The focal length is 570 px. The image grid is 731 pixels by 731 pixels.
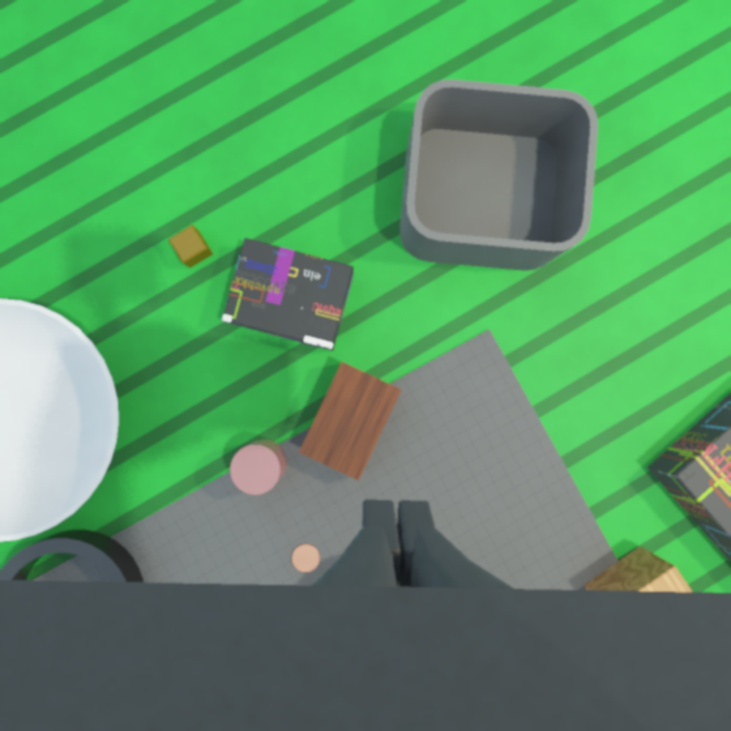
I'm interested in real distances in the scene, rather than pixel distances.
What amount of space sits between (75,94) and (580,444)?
0.44 metres

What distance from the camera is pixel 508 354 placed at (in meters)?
0.41

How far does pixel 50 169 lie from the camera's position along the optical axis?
1.355 ft

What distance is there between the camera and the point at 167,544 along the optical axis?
0.40m

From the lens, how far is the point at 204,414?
1.340 ft

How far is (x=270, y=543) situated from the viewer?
0.40 metres

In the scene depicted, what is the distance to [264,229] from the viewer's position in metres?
0.41

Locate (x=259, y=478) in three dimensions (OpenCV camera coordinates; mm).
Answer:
(-69, 73, 369)

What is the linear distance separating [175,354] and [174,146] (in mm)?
150

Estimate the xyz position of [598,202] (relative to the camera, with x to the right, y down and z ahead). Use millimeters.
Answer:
(169, -118, 416)

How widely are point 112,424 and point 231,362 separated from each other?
3.47 inches

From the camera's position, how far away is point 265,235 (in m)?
0.41

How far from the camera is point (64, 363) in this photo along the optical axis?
15.83 inches

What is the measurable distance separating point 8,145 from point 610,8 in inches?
17.71

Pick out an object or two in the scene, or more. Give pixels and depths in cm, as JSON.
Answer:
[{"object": "coin", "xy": [306, 558], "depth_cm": 40.1}, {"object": "bowl", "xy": [50, 419], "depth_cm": 40.3}, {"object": "box", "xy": [289, 294], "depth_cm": 38.4}, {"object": "bin", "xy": [497, 175], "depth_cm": 41.3}, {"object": "block", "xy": [350, 420], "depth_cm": 37.7}, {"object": "cylinder", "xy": [259, 466], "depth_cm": 36.9}]
